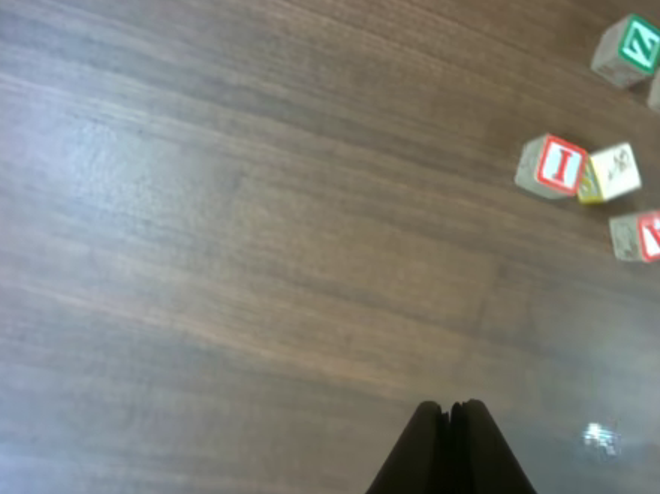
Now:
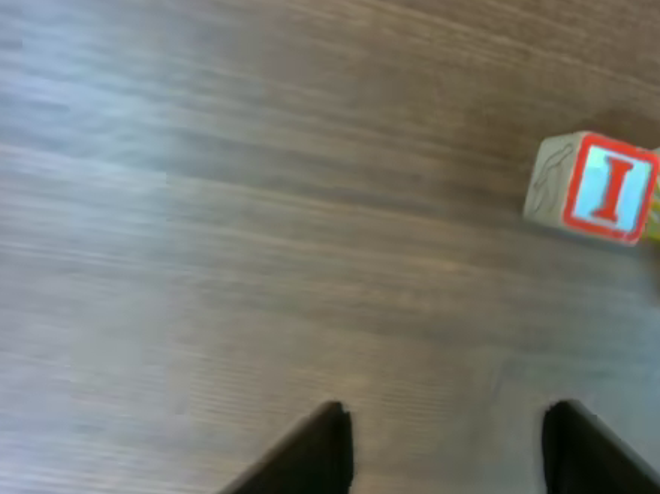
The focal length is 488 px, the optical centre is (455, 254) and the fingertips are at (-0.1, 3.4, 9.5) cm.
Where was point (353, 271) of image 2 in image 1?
[421, 202]
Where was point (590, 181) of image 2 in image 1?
[551, 159]
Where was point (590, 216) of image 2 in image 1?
[550, 177]
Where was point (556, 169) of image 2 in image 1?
[533, 156]
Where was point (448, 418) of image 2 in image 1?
[467, 294]
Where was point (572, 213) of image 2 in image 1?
[541, 174]
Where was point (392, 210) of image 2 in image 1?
[445, 172]
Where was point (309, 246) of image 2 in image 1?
[400, 186]
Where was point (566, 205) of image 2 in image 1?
[538, 170]
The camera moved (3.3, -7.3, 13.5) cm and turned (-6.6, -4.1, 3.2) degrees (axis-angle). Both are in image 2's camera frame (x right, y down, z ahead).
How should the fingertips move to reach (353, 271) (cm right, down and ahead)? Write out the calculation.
In image 1: (421, 202)
Lens distortion: small
With the camera's turn undone = (421, 202) rotated by (6.6, 4.1, -3.2) degrees = (451, 145)
Disparity in y = 145 - 271 = -126 px
Pixels from centre = 145 - 254 = -109 px
Depth = (focal length × move down - pixels from centre × move ahead) / disparity = (488 × (-7.3) - (-109) × 13.5) / (-126) = (-3562.4 - (-1471.5)) / (-126) = -2090.9 / (-126) = 16.6 cm
Right of the camera = (x - centre x) × depth / focal length = (353 - 455) × 16.6 / 488 = -3.5 cm
Down from the camera = (y - centre y) × depth / focal length = (271 - 254) × 16.6 / 488 = 0.6 cm
From the fingertips = (right, down, depth) - fingertips = (-3.5, 0.6, 16.6) - (-0.1, 3.4, 9.5) = (-3.4, -2.8, 7.1) cm
Would closing now pinch that exact spot? no
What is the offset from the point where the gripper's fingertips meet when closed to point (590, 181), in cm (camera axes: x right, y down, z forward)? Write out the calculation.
In image 1: (551, 159)
Lens distortion: small
With the camera's turn undone = (551, 159) rotated by (6.6, 4.1, -3.2) degrees = (584, 90)
Disparity in y = 90 - 181 = -91 px
Pixels from centre = 90 - 254 = -164 px
Depth = (focal length × move down - pixels from centre × move ahead) / disparity = (488 × (-7.3) - (-164) × 13.5) / (-91) = (-3562.4 - (-2214)) / (-91) = -1348.4 / (-91) = 14.8 cm
Right of the camera = (x - centre x) × depth / focal length = (590 - 455) × 14.8 / 488 = 4.1 cm
Down from the camera = (y - centre y) × depth / focal length = (181 - 254) × 14.8 / 488 = -2.2 cm
From the fingertips = (right, down, depth) - fingertips = (4.1, -2.2, 14.8) - (-0.1, 3.4, 9.5) = (4.2, -5.6, 5.3) cm
Would closing now pinch that exact spot? no
